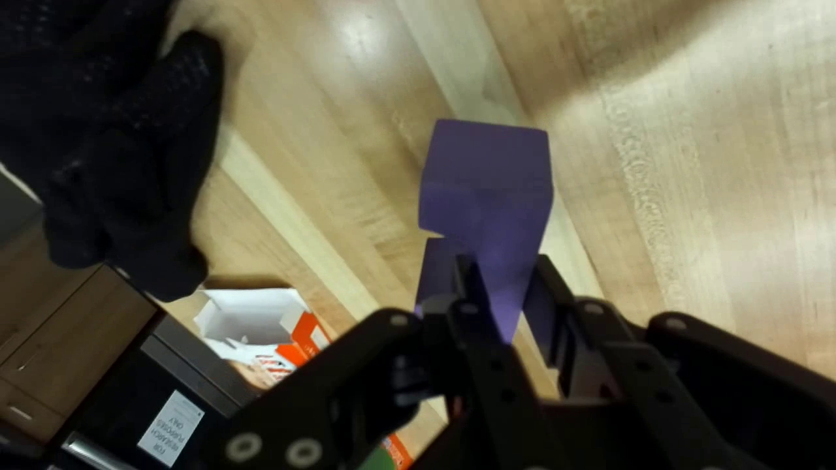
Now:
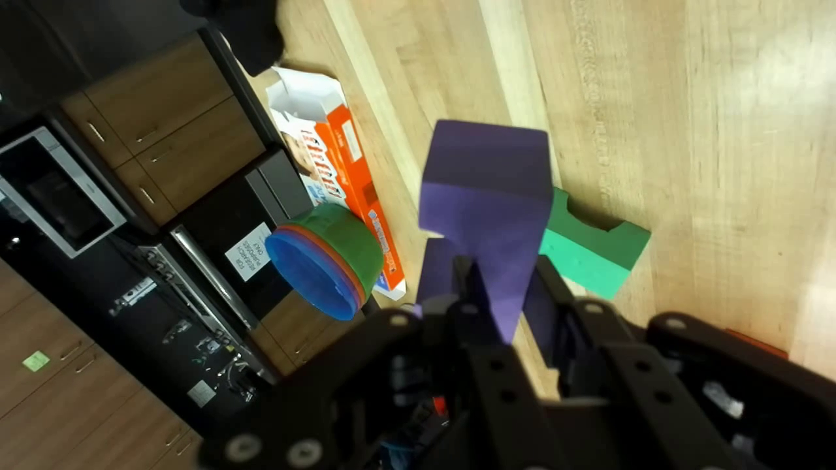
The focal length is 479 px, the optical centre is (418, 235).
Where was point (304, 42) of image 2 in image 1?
[235, 254]
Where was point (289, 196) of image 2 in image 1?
[197, 350]
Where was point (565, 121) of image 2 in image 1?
[626, 286]
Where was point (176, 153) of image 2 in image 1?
[48, 350]
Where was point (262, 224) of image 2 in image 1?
[176, 394]
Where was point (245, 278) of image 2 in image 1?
[170, 463]
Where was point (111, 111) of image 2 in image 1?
out of view
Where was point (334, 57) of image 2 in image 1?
[283, 264]
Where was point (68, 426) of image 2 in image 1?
out of view
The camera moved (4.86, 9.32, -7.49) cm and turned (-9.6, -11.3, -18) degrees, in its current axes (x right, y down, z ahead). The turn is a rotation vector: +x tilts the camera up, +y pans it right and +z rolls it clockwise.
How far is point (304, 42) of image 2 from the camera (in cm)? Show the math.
In image 1: (235, 254)
Lens distortion: small
With the camera's turn undone = (235, 254) rotated by (9.6, 11.3, 18) degrees = (349, 134)
Shift in y = 134 − 42 = 92 px
Pixels from centre = 134 − 235 = -101 px
Depth = (focal length × move down − pixels from centre × move ahead) / shift = (479 × 9.32 − (-101) × (-7.49)) / 92 = (4464.28 − 756.49) / 92 = 3707.79 / 92 = 40.3 cm
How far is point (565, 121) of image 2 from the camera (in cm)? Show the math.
In image 1: (626, 286)
Lens distortion: small
With the camera's turn undone = (626, 286) rotated by (9.6, 11.3, 18) degrees = (728, 291)
Shift in y = 291 − 121 = 170 px
Pixels from centre = 291 − 235 = 56 px
Depth = (focal length × move down − pixels from centre × move ahead) / shift = (479 × 9.32 − 56 × (-7.49)) / 170 = (4464.28 − (-419.44)) / 170 = 4883.72 / 170 = 28.7 cm
